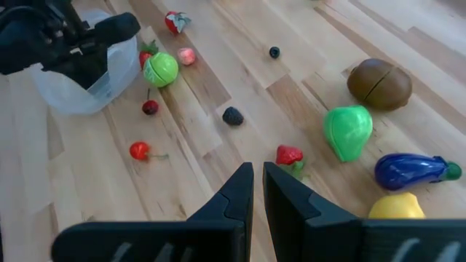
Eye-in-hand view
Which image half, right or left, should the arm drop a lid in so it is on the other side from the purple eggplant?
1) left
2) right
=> 1) left
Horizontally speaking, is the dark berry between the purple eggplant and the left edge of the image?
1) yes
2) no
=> 1) yes
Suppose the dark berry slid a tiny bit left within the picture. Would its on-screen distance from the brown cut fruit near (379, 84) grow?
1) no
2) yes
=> 2) yes
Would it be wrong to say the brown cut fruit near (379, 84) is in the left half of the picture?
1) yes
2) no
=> 1) yes
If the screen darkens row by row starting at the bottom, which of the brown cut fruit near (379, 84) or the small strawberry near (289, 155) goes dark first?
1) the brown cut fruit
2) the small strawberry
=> 2) the small strawberry
